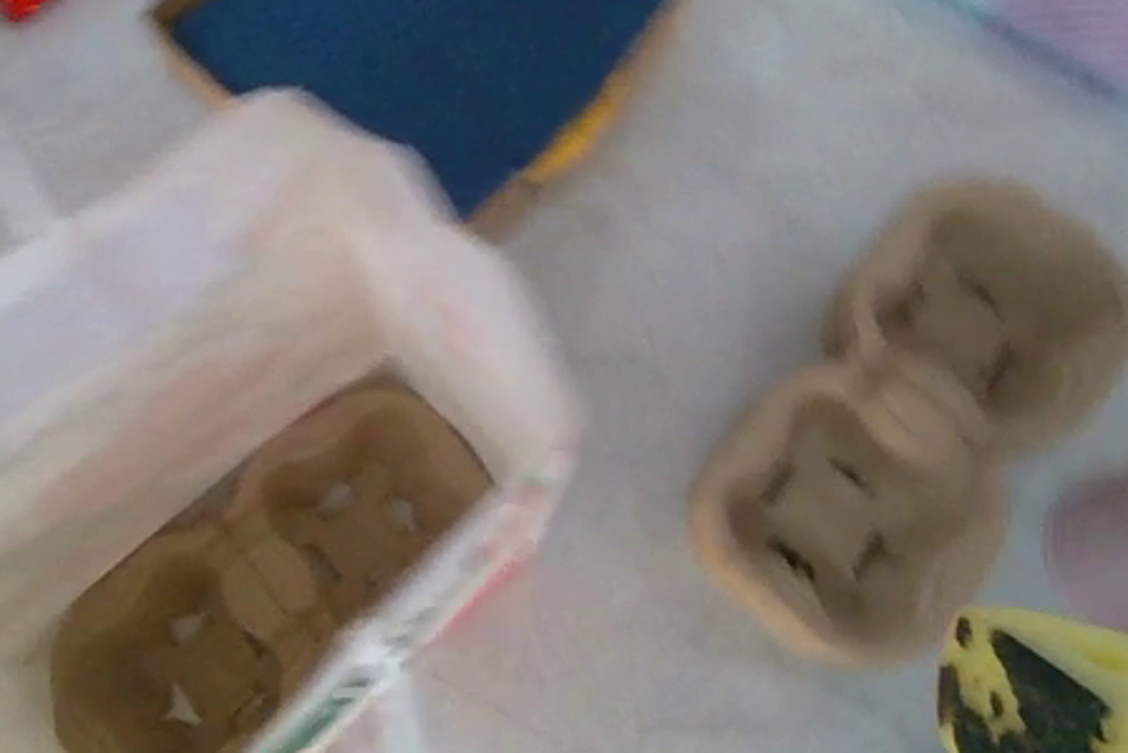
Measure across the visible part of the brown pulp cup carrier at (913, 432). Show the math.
Actual size ≈ 21.8 cm
Endpoints: (767, 625), (1073, 222)
Size in the image = √((1073 − 767)² + (625 − 222)²) = 506 px
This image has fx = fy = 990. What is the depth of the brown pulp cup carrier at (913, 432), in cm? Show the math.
Depth = focal length × actual size / size in the image = 990 × 21.8 / 506 = 42.7 cm
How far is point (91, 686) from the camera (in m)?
0.423
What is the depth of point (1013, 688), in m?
0.082
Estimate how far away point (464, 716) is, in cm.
44.3
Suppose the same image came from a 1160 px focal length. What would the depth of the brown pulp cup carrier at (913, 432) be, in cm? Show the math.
Depth = focal length × actual size / size in the image = 1160 × 21.8 / 506 = 50.0 cm
